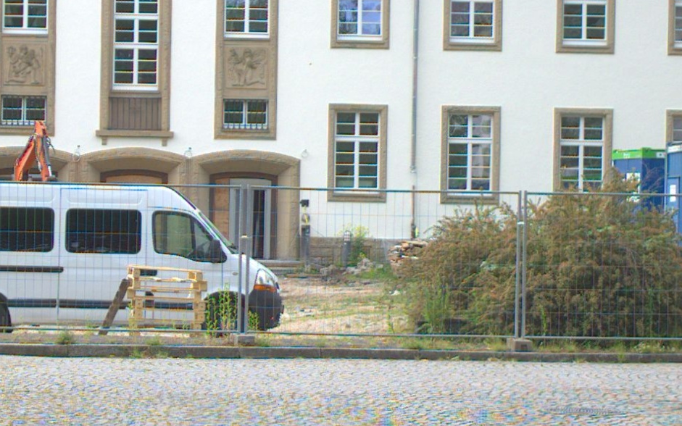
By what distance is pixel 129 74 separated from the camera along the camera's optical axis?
64.9 metres

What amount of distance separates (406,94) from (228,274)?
1271 inches

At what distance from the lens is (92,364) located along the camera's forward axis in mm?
24591

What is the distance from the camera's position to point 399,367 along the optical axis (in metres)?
25.5

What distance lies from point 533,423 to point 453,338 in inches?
465

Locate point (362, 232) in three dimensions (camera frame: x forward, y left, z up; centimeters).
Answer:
(6533, -54, -52)

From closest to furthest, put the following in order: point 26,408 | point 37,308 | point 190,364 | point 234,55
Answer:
point 26,408, point 190,364, point 37,308, point 234,55

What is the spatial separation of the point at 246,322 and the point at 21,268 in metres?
6.29

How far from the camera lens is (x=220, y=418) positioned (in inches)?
743

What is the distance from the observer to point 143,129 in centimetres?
6490

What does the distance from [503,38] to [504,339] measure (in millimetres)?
34686

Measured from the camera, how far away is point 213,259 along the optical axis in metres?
33.6

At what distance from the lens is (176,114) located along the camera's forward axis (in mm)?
65123

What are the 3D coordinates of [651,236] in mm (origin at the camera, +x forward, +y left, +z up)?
(32486, -4025, -306)

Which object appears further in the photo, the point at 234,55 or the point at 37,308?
the point at 234,55

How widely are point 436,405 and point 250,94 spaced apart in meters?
44.7

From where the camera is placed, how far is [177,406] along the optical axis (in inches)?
786

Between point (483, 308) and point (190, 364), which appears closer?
point (190, 364)

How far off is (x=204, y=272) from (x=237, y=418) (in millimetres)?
14479

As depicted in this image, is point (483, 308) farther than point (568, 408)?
Yes

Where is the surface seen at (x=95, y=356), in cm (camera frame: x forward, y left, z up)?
(2597, 258, -149)

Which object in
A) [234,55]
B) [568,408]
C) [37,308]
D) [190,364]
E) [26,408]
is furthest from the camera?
[234,55]

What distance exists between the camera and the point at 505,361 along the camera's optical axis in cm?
2655
